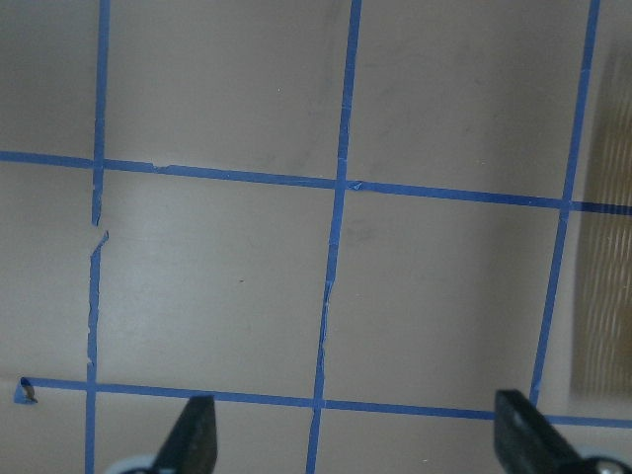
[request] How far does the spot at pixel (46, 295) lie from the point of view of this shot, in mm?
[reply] 477
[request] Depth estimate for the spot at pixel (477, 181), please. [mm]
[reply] 473
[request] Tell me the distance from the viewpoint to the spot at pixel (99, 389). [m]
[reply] 0.494
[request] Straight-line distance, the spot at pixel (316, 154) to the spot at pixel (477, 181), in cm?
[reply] 16.9
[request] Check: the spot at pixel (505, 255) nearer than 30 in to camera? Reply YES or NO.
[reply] YES
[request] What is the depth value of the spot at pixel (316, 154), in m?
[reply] 0.465
